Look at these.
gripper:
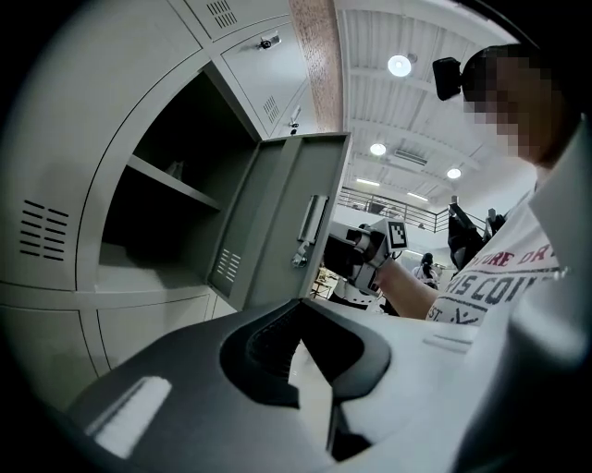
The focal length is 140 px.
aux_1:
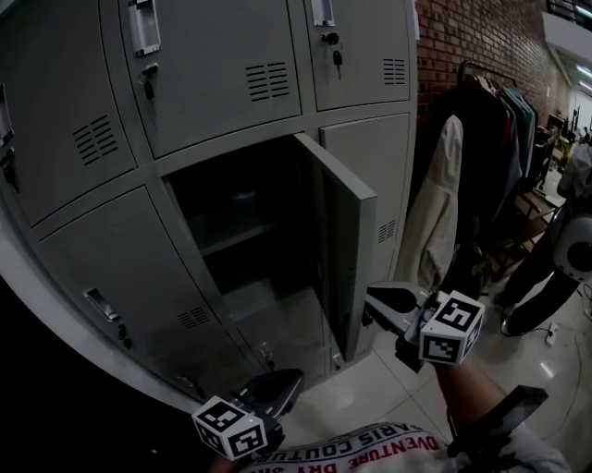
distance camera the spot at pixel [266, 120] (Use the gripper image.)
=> Around 32.9 centimetres.
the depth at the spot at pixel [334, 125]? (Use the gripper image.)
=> Around 289.8 centimetres.
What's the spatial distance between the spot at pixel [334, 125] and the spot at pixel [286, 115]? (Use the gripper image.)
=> Around 354.6 centimetres.
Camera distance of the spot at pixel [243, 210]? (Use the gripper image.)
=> Around 31.9 centimetres.
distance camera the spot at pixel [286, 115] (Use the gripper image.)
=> Around 40.6 centimetres.
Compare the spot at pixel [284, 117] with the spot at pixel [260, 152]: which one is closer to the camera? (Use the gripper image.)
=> The spot at pixel [260, 152].
